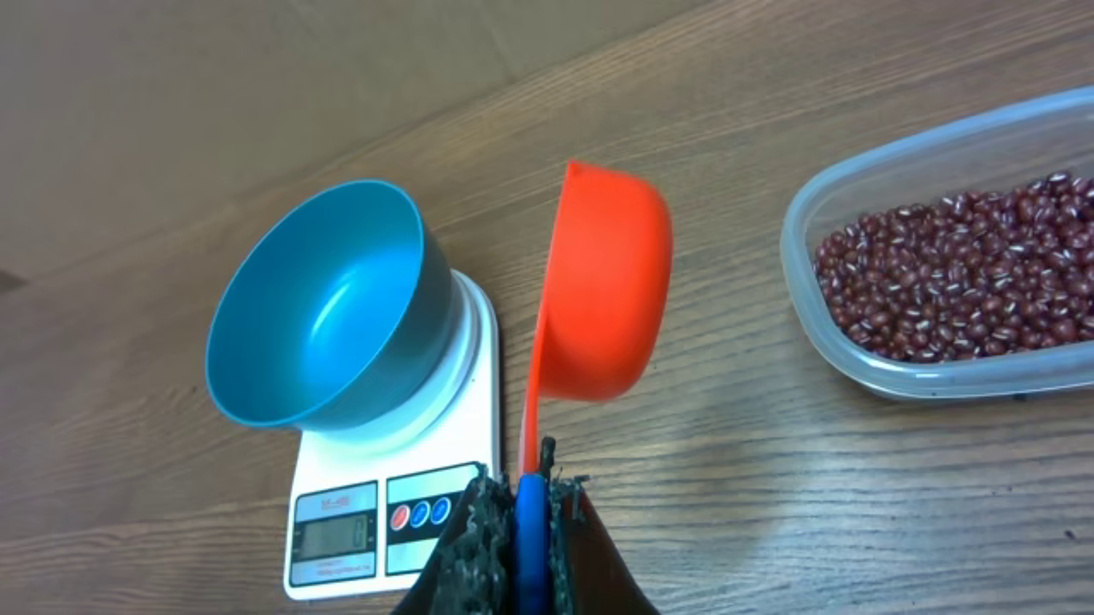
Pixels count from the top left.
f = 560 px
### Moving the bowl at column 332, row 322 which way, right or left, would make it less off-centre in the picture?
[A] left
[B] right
[B] right

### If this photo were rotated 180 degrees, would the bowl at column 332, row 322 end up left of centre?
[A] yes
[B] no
[B] no

